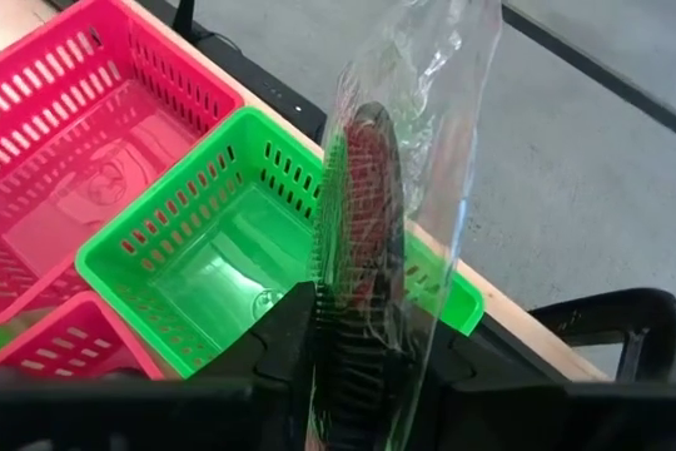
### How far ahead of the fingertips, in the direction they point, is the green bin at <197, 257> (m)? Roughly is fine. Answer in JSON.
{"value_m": 0.12}

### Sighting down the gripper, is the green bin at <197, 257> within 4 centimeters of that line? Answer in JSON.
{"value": false}

